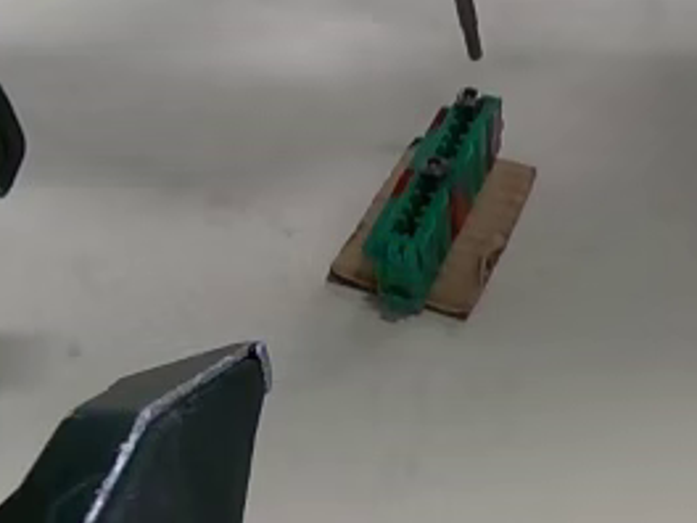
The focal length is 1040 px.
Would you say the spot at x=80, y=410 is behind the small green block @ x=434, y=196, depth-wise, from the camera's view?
no
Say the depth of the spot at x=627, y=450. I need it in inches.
Depth: 6.4 in.
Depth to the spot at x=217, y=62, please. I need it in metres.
Around 0.244 m.
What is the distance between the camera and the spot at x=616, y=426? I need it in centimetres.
16.7 cm.
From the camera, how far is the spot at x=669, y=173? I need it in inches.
That's 8.1 in.
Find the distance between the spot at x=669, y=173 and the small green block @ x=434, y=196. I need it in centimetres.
Estimated: 5.3 cm.
